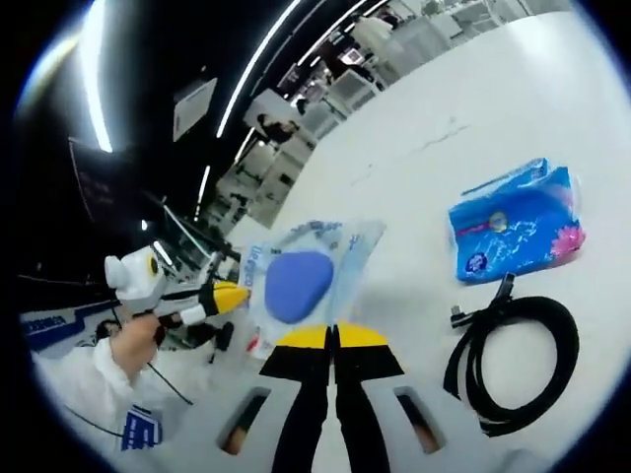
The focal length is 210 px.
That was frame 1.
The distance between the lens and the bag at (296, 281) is 0.2m.
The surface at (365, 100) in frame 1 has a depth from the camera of 2.2m.
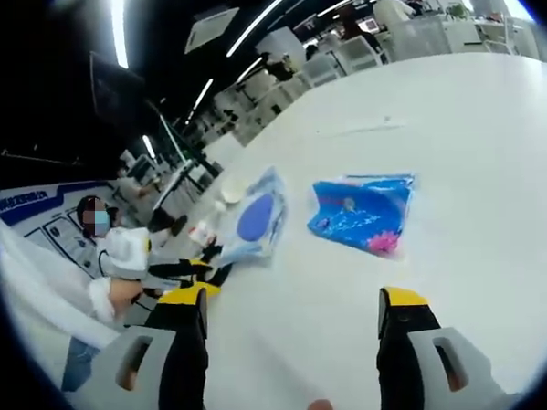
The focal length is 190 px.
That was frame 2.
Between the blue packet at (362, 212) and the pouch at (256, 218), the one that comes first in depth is the blue packet.
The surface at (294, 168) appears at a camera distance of 0.4m.
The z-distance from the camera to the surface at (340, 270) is 0.2m.
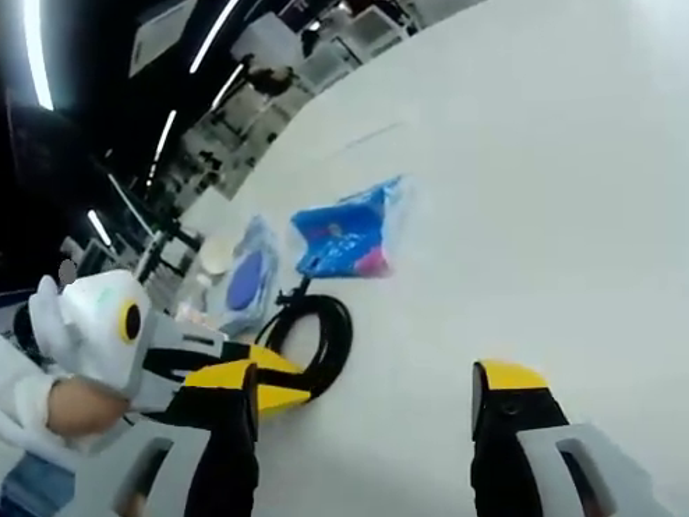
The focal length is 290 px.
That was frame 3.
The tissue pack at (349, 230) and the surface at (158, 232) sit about 0.7m from each other.
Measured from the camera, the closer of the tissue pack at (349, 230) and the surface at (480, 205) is the surface at (480, 205).
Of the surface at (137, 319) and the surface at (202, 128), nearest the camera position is the surface at (137, 319).
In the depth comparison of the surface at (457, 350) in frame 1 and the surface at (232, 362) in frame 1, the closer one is the surface at (457, 350) in frame 1.
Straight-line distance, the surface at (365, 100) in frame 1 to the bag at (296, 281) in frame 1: 2.7m.
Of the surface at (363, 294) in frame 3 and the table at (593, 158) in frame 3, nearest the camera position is the table at (593, 158) in frame 3.
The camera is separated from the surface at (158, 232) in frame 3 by 0.8m.
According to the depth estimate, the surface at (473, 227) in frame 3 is 0.2m from the camera.
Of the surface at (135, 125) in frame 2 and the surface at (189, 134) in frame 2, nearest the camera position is the surface at (135, 125) in frame 2.
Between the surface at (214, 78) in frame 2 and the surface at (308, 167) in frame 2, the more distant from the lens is the surface at (214, 78) in frame 2.
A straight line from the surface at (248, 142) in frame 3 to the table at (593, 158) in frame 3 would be 4.9m long.
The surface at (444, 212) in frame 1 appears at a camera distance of 0.2m.
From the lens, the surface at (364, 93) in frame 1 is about 2.1m away.
